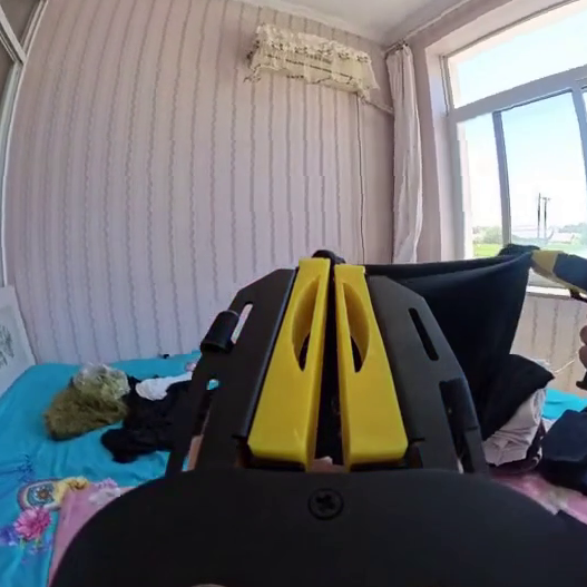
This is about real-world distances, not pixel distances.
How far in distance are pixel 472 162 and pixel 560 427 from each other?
1955 millimetres

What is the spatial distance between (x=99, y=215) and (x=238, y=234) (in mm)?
862

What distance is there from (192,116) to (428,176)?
5.596 ft

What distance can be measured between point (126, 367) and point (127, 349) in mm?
152

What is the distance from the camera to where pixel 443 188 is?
2.05m

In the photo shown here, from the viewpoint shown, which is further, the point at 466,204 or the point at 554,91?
the point at 466,204

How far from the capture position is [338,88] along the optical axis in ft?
6.72

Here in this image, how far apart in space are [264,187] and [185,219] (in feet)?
1.80

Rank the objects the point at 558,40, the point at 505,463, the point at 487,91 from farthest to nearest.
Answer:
the point at 487,91
the point at 558,40
the point at 505,463

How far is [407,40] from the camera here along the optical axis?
2.03 m

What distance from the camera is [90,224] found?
1.60 m

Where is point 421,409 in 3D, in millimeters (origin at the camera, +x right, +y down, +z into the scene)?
(29, 28, 68)

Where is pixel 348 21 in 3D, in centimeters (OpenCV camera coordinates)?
(39.0, -228.2, 198.9)

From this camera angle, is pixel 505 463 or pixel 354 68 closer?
pixel 505 463

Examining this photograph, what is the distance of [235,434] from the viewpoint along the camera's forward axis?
6.8cm

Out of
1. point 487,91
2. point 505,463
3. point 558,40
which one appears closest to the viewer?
point 505,463

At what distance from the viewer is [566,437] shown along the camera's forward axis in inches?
25.37

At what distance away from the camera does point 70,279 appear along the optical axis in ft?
5.25

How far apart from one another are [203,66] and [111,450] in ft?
6.90

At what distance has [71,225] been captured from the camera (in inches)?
61.17

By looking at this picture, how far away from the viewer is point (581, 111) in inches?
44.51

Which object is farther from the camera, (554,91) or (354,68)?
(354,68)

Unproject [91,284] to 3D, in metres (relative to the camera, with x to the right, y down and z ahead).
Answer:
(-1.187, -0.024, 1.656)
